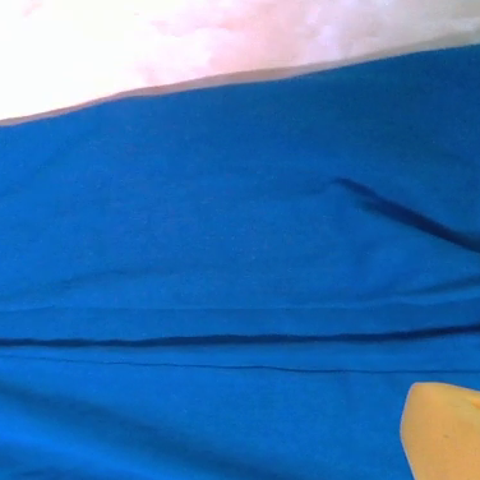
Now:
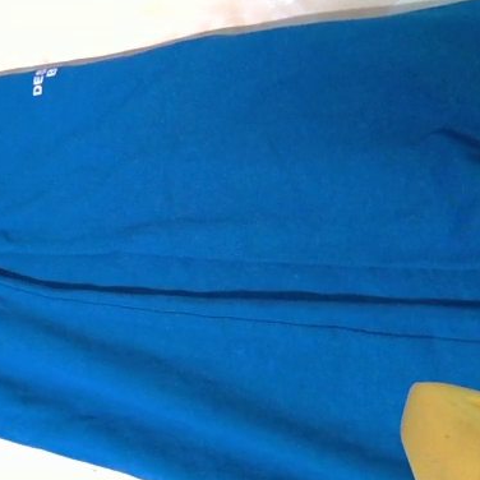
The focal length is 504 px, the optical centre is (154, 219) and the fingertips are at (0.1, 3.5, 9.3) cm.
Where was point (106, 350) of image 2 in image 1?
[49, 404]
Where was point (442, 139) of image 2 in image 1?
[339, 188]
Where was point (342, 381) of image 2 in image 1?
[270, 418]
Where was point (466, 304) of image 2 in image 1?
[371, 338]
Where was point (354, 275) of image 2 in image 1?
[274, 317]
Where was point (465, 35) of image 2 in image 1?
[351, 94]
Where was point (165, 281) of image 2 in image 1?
[101, 332]
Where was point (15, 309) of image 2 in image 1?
out of view
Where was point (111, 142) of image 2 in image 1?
[41, 200]
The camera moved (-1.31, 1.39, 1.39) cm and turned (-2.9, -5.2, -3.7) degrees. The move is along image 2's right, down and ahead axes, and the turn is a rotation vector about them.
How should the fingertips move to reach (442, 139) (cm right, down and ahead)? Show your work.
Match in image 1: (339, 188)
Lens distortion: small
Without the rotation = (339, 188) rotated by (2.9, 5.2, 3.7) degrees = (396, 175)
Disparity in x = 396 - 442 = -46 px
Pixels from centre = 396 - 154 = 242 px
Depth = (focal length · move right - pixels from centre · move ahead) / disparity = (504 · (-1.31) - 242 · 1.39) / (-46) = (-660.24 - 336.38) / (-46) = -996.62 / (-46) = 21.7 cm
Right of the camera = (x - centre x) · depth / focal length = (442 - 154) · 21.7 / 504 = 12.4 cm
Down from the camera = (y - centre y) · depth / focal length = (139 - 219) · 21.7 / 504 = -3.4 cm
From the fingertips = (right, down, depth) - fingertips = (12.4, -3.4, 21.7) - (0.1, 3.5, 9.3) = (12.3, -6.9, 12.4) cm
Between the fingers? no
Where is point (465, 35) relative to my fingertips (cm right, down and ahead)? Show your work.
Match in image 1: (351, 94)
Lens distortion: small
Without the rotation = (351, 94) rotated by (2.9, 5.2, 3.7) degrees = (418, 76)
Disparity in x = 418 - 465 = -47 px
Pixels from centre = 418 - 154 = 264 px
Depth = (focal length · move right - pixels from centre · move ahead) / disparity = (504 · (-1.31) - 264 · 1.39) / (-47) = (-660.24 - 366.96) / (-47) = -1027.2 / (-47) = 21.9 cm
Right of the camera ≈ 13.7 cm
Down from the camera ≈ -8.1 cm
From the fingertips = (right, down, depth) - fingertips = (13.7, -8.1, 21.9) - (0.1, 3.5, 9.3) = (13.6, -11.6, 12.6) cm
Between the fingers? no
